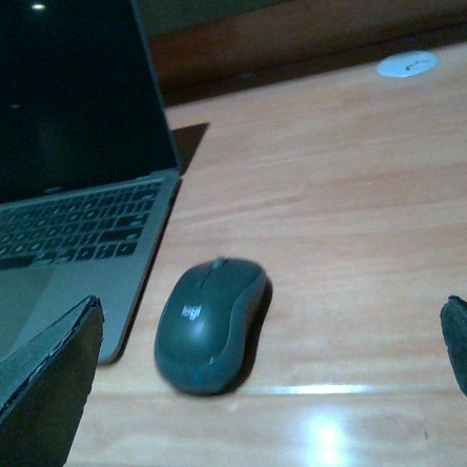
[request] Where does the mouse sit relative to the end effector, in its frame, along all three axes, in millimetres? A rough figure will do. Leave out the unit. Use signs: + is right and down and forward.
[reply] (-21, 91, 91)
